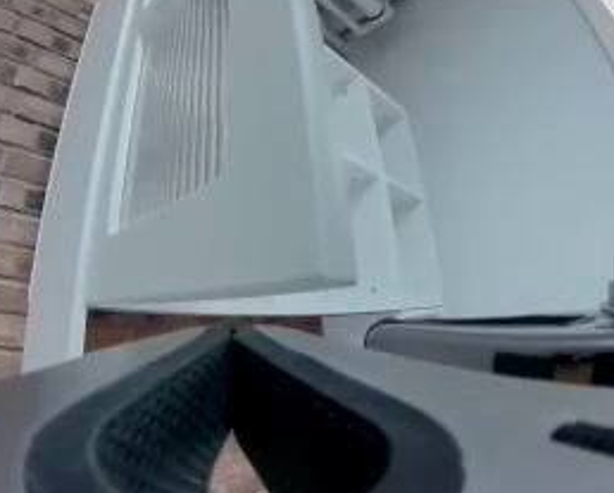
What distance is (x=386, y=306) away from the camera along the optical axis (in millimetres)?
875

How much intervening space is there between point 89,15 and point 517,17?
5.336 ft

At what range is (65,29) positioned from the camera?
0.584m

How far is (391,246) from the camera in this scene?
891 millimetres

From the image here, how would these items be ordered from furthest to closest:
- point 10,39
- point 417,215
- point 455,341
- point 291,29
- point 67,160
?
point 417,215 > point 10,39 > point 67,160 > point 291,29 > point 455,341

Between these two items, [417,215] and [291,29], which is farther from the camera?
[417,215]

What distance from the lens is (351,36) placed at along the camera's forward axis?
1.786m

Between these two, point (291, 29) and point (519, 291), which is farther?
point (519, 291)

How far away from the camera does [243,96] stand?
16.6cm

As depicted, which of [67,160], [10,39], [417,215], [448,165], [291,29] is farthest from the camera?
[448,165]

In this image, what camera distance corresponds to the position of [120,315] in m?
0.642

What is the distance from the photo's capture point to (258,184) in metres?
0.153

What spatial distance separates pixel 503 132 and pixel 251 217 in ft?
4.840

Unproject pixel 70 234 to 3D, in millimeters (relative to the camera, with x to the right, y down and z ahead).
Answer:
(-264, -3, 352)

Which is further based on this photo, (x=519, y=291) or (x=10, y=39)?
(x=519, y=291)

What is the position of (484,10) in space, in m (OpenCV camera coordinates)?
(0.848, -0.996, 1.355)

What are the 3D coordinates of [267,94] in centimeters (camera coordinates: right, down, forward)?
(-1.7, -6.9, 15.4)

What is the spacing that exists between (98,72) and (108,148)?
0.176 m

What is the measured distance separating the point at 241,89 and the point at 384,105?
1.078 meters

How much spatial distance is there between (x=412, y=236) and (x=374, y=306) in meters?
0.347

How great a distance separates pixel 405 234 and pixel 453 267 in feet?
1.328

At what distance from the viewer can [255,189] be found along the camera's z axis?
0.504ft

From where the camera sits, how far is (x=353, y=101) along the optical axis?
988 millimetres
